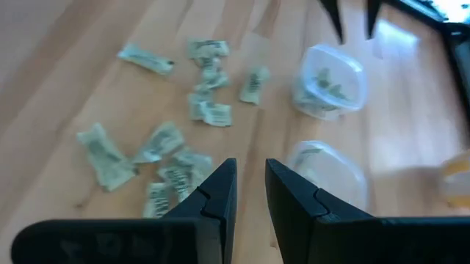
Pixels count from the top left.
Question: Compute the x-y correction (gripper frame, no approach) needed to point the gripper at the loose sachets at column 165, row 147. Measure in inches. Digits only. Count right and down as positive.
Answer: [-3.1, 1.7]

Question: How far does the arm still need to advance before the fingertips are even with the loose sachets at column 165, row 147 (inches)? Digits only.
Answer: 4.7

